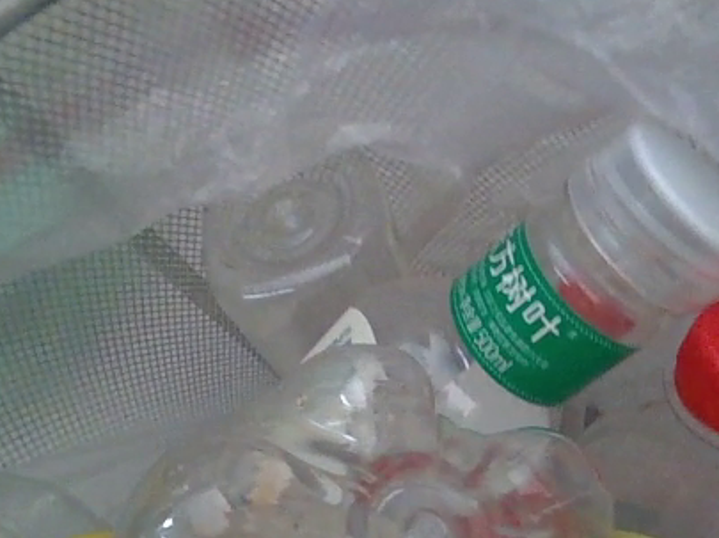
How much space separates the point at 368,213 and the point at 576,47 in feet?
0.26

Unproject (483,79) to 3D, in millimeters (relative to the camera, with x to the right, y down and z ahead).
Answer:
(32, -48, 183)

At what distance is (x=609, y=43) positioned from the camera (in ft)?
0.50

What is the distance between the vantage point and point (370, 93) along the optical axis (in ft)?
0.64

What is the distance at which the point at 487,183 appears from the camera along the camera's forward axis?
0.690ft

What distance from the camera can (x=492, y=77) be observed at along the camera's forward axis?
0.596ft

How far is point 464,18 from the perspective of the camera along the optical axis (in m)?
0.17

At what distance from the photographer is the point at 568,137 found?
0.18m

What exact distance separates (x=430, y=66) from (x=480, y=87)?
0.046 feet

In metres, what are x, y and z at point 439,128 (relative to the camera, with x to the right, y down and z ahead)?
(0.023, -0.039, 0.201)

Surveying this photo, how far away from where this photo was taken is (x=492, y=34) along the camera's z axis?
172 millimetres

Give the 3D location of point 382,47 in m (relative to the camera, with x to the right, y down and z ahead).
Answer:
(0.006, -0.057, 0.186)

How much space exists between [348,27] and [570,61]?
5.6 cm

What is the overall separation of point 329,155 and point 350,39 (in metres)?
0.03

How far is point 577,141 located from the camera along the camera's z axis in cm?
18.1

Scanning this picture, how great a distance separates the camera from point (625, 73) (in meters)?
0.15
